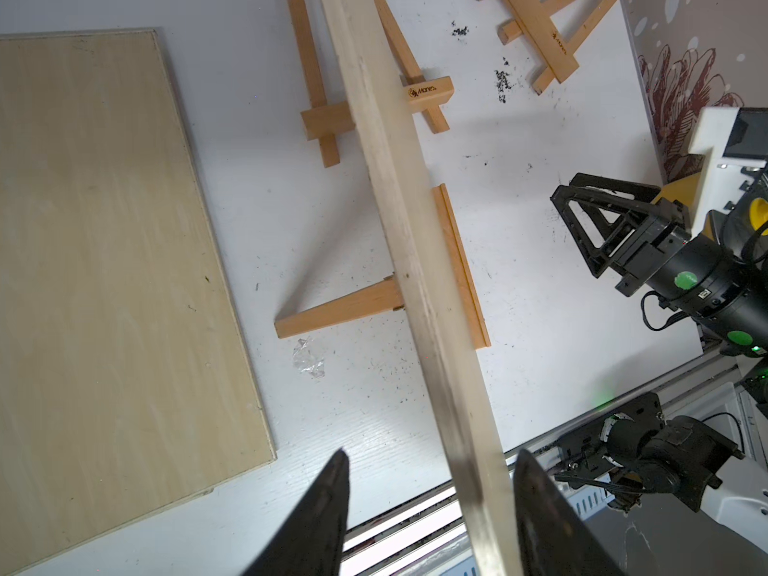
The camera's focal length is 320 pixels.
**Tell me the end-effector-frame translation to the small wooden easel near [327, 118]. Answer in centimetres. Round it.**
11 left; 8 up; 33 forward

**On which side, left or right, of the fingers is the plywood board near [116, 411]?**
left

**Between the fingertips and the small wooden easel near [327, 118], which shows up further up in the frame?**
the small wooden easel near [327, 118]

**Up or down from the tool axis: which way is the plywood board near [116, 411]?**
down

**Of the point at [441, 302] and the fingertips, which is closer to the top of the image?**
the point at [441, 302]

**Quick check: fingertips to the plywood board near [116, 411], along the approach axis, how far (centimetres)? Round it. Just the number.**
16

